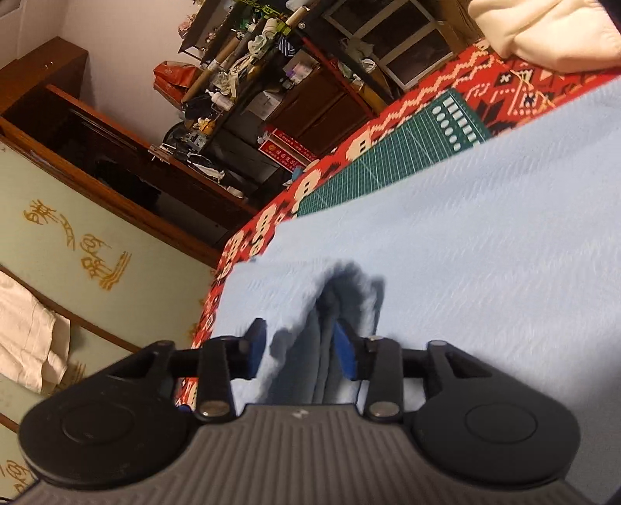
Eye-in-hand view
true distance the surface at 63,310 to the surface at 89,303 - 6.2 inches.
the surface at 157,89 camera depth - 61.5 inches.
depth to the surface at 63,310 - 41.9 inches.
